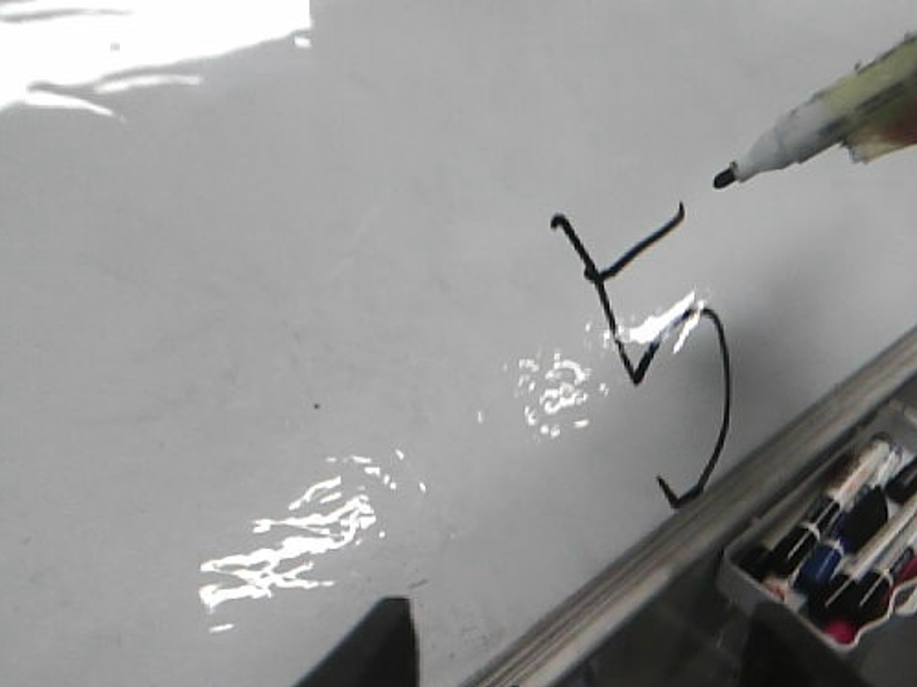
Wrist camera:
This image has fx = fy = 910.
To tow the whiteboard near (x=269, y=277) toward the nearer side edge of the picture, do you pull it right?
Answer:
no
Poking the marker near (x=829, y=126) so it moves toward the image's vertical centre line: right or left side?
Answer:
right
